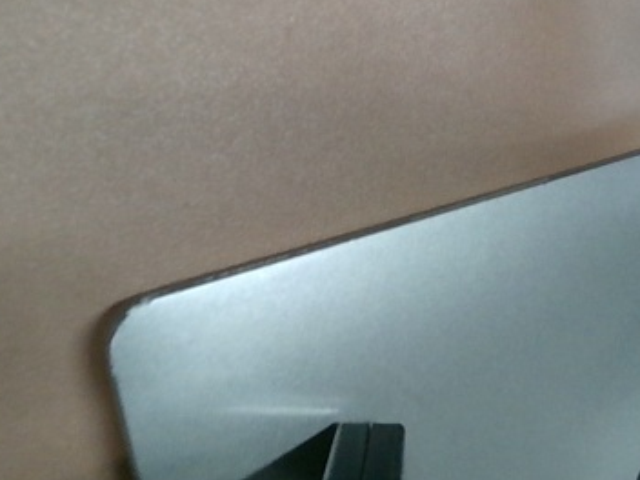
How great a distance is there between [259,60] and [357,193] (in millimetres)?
39

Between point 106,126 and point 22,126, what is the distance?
1.5 centimetres

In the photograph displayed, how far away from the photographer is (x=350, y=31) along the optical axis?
16.8 cm

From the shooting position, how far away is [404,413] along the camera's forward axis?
176mm

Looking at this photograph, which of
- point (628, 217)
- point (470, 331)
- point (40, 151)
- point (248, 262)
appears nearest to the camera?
point (40, 151)

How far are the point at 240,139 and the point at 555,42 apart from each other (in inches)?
4.15

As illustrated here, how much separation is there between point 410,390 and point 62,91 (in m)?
0.103

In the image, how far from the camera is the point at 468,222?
183mm

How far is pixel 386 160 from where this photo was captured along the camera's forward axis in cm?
17.5

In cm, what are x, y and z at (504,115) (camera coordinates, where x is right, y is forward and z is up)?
(5.2, 19.3, 3.5)

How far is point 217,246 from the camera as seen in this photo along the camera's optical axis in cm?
15.5

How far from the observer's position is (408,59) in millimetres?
176

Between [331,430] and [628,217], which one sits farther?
[628,217]

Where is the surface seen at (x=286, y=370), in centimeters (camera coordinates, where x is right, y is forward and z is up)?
(-0.7, 16.1, -2.9)

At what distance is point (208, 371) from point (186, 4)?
3.01 inches

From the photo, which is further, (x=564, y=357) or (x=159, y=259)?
(x=564, y=357)

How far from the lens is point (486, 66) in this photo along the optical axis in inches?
7.44

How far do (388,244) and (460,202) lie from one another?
0.028 m

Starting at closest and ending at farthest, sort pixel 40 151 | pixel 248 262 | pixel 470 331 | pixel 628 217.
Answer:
pixel 40 151
pixel 248 262
pixel 470 331
pixel 628 217

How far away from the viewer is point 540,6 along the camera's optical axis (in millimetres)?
198

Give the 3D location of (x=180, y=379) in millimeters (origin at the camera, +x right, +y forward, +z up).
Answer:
(-28, 150, -28)

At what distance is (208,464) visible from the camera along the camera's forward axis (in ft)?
0.503
